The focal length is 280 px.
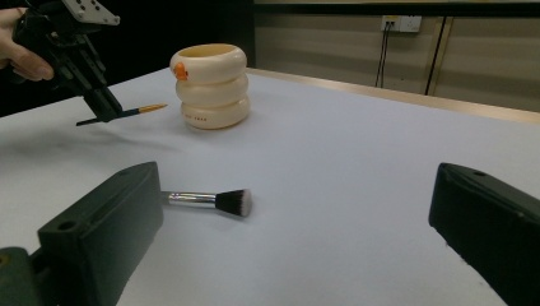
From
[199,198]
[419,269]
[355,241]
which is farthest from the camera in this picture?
[199,198]

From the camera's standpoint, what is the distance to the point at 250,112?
1.419ft

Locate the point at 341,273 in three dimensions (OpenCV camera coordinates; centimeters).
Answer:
(5.0, 8.4, 19.2)

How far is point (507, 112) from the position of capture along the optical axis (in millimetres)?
422

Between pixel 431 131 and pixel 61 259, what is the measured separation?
387mm

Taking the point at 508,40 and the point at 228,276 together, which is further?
the point at 508,40

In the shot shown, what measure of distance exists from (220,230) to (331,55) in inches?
59.68

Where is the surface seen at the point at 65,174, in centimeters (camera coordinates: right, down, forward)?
(-23.7, 2.5, 31.9)

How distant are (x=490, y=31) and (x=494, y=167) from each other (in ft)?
4.083

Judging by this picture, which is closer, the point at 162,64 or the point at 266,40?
the point at 162,64

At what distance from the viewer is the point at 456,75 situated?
1.299 m

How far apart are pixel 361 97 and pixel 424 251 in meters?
0.305

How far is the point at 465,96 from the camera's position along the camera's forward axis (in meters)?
1.318

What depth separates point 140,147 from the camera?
362mm

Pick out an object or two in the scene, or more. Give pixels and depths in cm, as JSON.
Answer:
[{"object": "makeup brush", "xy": [210, 199], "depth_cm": 25.1}]

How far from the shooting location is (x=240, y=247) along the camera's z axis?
217mm

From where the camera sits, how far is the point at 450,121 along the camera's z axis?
367 millimetres

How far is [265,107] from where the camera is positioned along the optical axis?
1.454 ft
